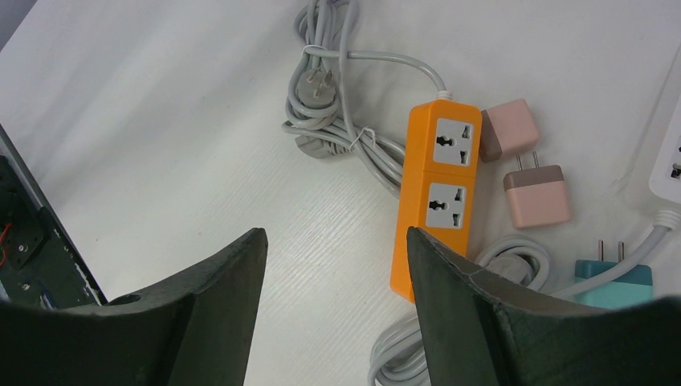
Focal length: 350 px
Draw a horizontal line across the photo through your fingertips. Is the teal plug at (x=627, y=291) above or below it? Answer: below
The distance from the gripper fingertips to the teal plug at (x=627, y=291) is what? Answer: 22.8 centimetres
